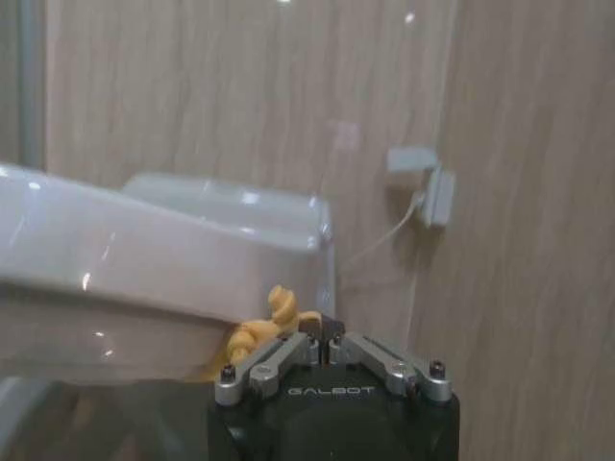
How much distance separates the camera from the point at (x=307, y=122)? About 0.756 m
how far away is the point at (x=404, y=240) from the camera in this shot About 0.773 m
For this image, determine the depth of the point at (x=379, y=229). About 0.775 m
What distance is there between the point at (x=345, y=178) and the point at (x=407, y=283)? About 0.255 m
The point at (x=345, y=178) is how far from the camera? About 0.769 m
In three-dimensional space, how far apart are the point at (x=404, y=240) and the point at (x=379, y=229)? About 0.066 m
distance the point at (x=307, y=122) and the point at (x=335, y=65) About 0.119 m
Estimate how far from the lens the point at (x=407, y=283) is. About 0.783 m
